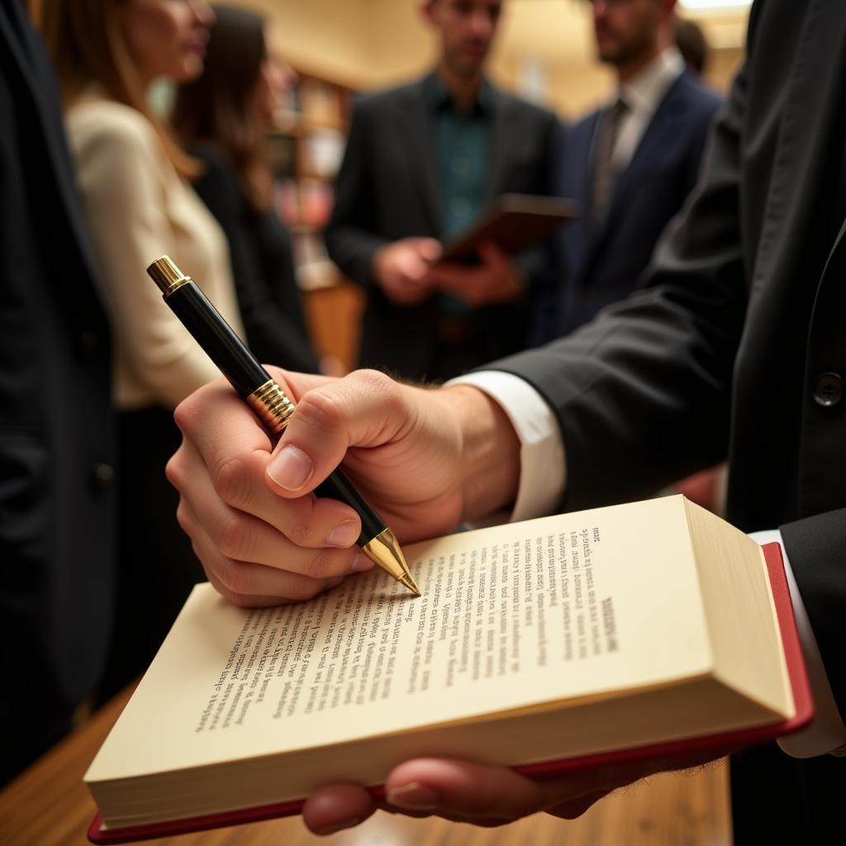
Question: Need to know the nearer one: the open book @ (461, 669) or the black and gold pen @ (269, 402).
Answer: the open book

Question: Depth ordering question: the spot at pixel (817, 602) in front of the spot at pixel (497, 447) relative to the camera? Return a boolean.
Answer: true

Question: Is the camera closer to the spot at pixel (621, 695) than to the spot at pixel (520, 506)? Return a boolean.
Answer: true

